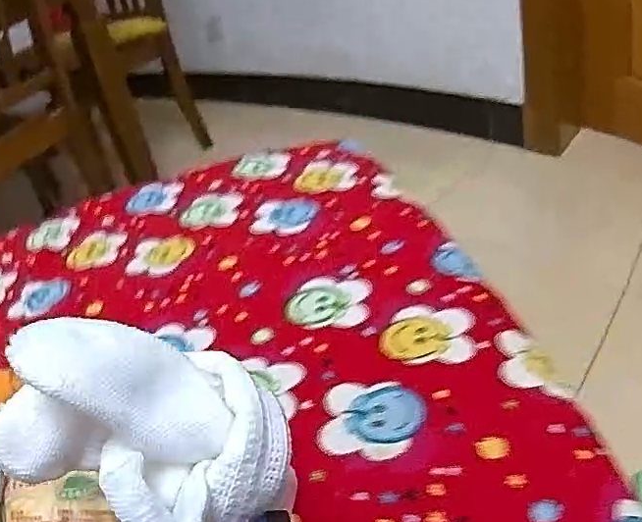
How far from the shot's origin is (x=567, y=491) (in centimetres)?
17.6

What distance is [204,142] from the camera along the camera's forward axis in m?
1.913

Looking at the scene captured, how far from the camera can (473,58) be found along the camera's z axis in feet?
5.219

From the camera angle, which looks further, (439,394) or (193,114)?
(193,114)

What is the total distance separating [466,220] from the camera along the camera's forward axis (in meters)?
1.373

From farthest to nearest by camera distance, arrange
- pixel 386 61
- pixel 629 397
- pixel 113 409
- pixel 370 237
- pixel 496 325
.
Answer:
1. pixel 386 61
2. pixel 629 397
3. pixel 370 237
4. pixel 496 325
5. pixel 113 409

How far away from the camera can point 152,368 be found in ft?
0.340

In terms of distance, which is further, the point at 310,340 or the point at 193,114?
the point at 193,114

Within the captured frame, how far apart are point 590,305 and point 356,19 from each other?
109.7 centimetres

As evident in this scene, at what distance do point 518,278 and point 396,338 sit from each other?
1002 mm

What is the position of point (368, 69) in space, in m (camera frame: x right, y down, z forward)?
(0.161, -0.595, 1.820)

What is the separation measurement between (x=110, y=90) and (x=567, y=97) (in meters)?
1.210

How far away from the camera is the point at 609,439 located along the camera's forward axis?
33.17 inches

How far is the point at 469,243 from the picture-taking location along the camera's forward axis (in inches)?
51.11

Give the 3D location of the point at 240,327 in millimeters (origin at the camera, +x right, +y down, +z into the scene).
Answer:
(-36, 29, 268)

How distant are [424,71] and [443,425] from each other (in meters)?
1.645

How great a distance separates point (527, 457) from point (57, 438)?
152mm

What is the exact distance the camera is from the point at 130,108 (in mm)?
1473

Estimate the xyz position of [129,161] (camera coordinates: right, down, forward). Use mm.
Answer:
(-488, -271, 1521)

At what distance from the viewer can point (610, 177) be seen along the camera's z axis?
1470 millimetres

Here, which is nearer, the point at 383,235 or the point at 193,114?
the point at 383,235

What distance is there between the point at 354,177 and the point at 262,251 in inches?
3.58

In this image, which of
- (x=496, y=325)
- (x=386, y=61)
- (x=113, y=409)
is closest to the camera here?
(x=113, y=409)
